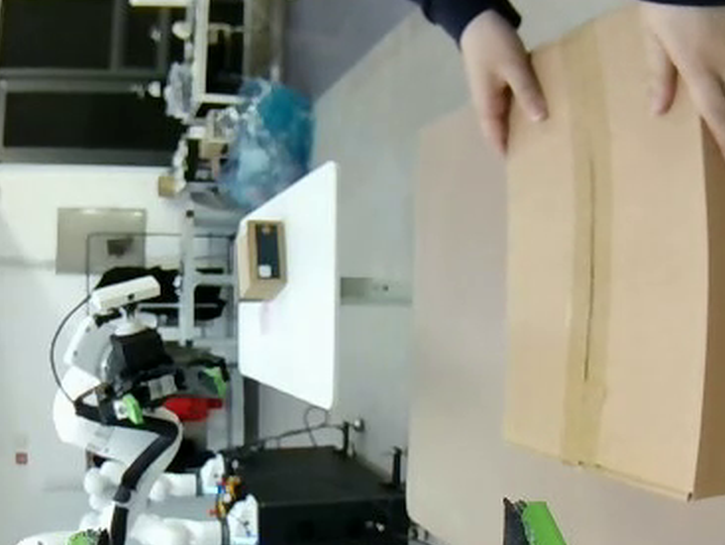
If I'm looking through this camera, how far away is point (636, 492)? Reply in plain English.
The camera sees point (636, 492) at a depth of 68.6 cm.
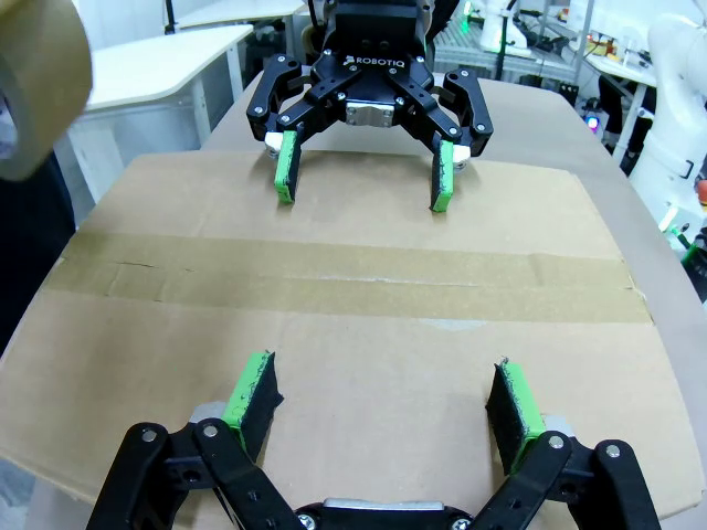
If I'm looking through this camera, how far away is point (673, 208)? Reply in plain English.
The camera sees point (673, 208) at a depth of 64.2 cm.
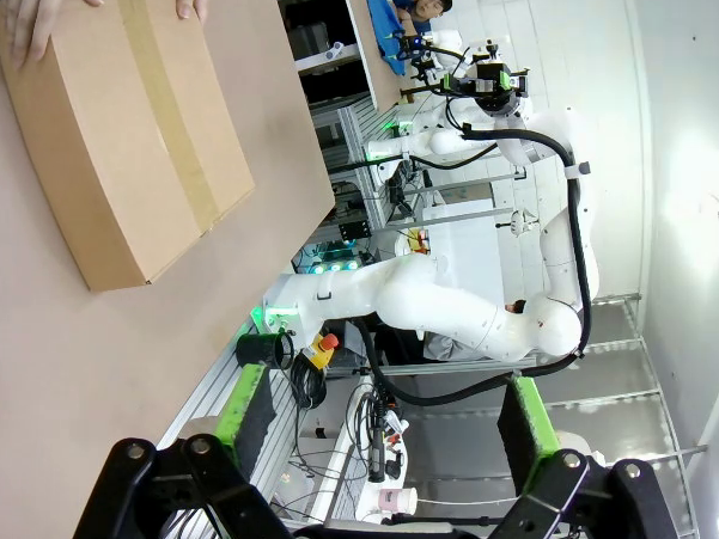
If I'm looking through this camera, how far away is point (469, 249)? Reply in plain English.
The camera sees point (469, 249) at a depth of 205.2 cm.
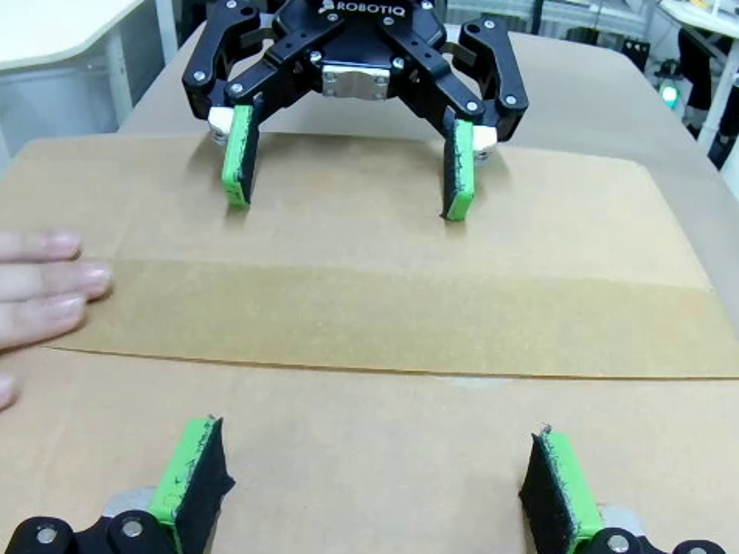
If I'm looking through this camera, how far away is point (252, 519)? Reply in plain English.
The camera sees point (252, 519) at a depth of 12.8 cm.
